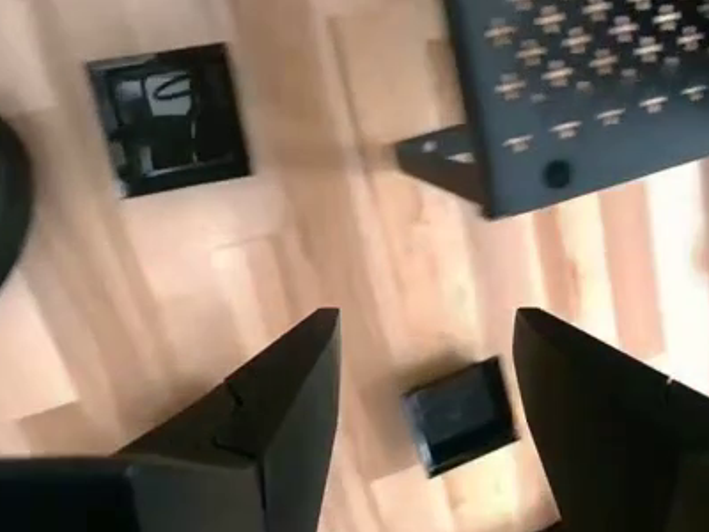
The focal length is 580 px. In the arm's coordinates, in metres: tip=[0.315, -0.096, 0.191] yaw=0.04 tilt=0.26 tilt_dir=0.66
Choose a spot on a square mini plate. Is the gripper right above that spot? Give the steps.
Square mini plate: at (163, 91)
Going straight down, the gripper lands at: (319, 189)
Offset right in the picture ~ -0.071 m
Offset up in the picture ~ 0.048 m
Picture right, in the arm's axes = (cos(yaw), sin(yaw)) = (cos(0.04), sin(0.04)) = (0.999, 0.040)
Picture up, in the arm's axes = (-sin(yaw), cos(yaw)) = (-0.040, 0.999)
Move = offset right * picture right + offset up * picture up = -0.071 * (0.999, 0.040) + 0.048 * (-0.040, 0.999) = (-0.073, 0.045) m
New position = tip + move = (0.315, -0.096) + (-0.073, 0.045) = (0.242, -0.051) m
Length of the move = sqrt((-0.073)**2 + 0.045**2) = 0.086 m
Lined up (within 0.02 m)? 0.086 >= 0.02, so no
